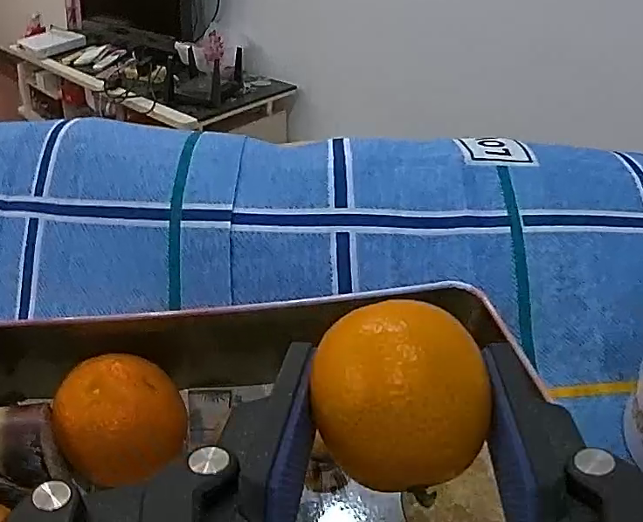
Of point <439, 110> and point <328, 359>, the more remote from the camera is point <439, 110>.
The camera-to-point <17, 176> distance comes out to 248 mm.
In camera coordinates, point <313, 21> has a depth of 1359 mm.
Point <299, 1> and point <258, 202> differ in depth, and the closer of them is point <258, 202>.
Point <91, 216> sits 241 mm from the camera.
